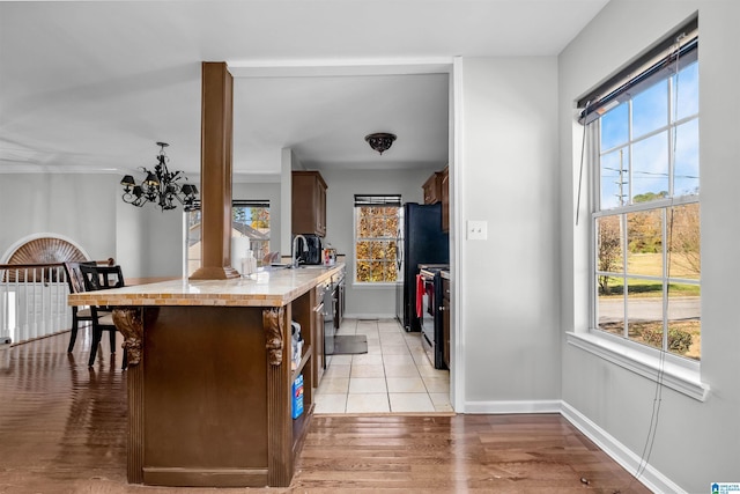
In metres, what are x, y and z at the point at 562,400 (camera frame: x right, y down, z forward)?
(1.28, 1.02, 2.61)

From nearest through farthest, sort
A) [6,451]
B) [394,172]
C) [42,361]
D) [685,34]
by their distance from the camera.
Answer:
[685,34] < [6,451] < [42,361] < [394,172]

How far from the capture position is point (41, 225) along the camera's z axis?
6496 millimetres

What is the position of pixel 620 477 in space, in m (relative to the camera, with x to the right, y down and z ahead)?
(1.19, 1.10, 1.87)

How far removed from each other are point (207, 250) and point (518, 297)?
6.94 feet

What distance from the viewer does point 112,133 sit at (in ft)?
15.1

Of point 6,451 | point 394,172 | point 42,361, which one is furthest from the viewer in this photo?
point 394,172

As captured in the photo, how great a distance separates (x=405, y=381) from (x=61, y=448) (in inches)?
90.2

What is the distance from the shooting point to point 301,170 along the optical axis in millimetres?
5520

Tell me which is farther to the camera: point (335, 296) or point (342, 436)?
point (335, 296)

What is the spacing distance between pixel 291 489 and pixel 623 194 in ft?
7.40

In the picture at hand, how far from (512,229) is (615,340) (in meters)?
0.88

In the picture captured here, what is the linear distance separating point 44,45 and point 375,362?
353 centimetres

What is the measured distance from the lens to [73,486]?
183 cm

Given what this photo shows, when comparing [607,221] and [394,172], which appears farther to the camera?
[394,172]

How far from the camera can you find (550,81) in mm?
2646

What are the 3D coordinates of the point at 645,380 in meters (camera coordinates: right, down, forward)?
(1.29, 0.62, 1.83)

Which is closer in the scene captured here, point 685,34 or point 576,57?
point 685,34

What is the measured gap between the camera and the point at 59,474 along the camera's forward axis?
1934 mm

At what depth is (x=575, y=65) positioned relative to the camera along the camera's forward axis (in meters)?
2.44

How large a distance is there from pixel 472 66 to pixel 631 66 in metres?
0.98

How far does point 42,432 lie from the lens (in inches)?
94.3

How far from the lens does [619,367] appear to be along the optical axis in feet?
6.64
